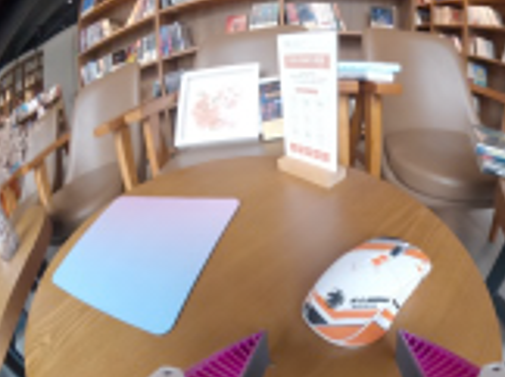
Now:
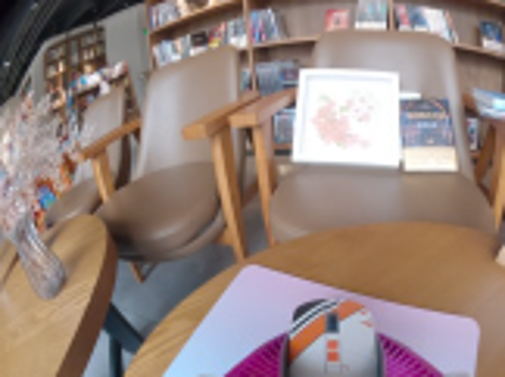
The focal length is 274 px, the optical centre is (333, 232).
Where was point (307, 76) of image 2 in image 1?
[188, 77]
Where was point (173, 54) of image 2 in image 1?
[96, 73]
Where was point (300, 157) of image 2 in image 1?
[182, 142]
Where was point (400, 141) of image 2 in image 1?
[260, 117]
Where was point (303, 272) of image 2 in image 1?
[145, 195]
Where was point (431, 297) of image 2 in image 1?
[215, 193]
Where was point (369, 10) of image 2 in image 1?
[261, 13]
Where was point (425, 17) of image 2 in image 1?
[313, 11]
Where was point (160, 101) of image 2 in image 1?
[84, 115]
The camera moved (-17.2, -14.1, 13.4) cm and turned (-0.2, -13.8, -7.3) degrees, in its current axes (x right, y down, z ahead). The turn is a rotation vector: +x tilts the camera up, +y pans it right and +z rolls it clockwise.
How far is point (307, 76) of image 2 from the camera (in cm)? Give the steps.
In image 1: (188, 77)
Lens distortion: too large to triangulate
Depth ~ 68.9 cm
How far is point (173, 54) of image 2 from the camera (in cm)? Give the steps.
In image 1: (96, 73)
Lens distortion: too large to triangulate
Depth ~ 138.3 cm
